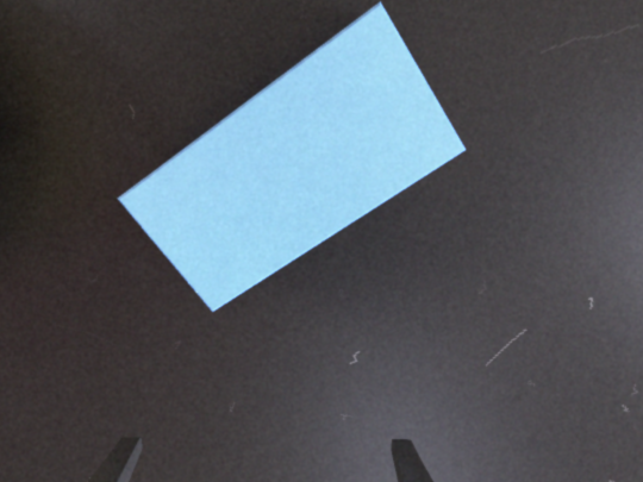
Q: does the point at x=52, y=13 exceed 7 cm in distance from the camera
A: yes
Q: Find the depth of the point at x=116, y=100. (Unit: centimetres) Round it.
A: roughly 15 cm
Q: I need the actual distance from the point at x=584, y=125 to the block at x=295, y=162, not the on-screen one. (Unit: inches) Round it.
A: roughly 4 in
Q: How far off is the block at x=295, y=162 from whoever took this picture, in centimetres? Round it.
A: roughly 12 cm
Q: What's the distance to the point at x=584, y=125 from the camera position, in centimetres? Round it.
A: roughly 15 cm
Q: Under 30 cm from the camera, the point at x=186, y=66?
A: yes
